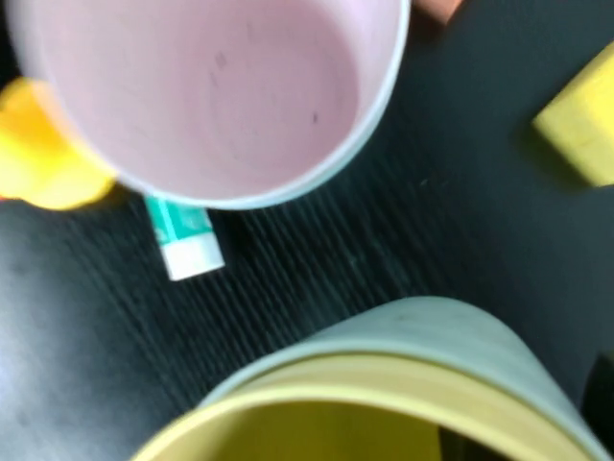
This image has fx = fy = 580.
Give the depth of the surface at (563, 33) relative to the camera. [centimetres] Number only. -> 22.2
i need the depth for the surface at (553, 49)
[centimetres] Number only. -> 22.3
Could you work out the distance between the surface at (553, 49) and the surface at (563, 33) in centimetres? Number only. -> 0.7
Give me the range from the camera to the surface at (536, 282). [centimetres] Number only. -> 22.9
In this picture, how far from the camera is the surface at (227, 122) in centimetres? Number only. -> 23.1
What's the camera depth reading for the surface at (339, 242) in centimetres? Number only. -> 23.5
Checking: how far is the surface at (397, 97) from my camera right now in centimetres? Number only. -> 22.9
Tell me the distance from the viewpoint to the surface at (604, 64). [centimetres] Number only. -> 20.2
